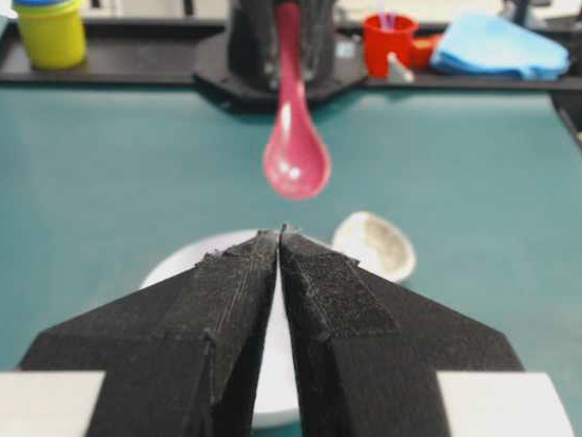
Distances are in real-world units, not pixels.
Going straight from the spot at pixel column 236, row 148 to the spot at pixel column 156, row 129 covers 9.4 centimetres.
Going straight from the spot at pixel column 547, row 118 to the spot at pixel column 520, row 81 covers 8.2 centimetres.
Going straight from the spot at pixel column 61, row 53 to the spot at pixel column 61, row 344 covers 81.3 centimetres.
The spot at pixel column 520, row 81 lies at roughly 80.1 centimetres from the camera.
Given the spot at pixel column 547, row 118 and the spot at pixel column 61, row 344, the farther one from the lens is the spot at pixel column 547, row 118.
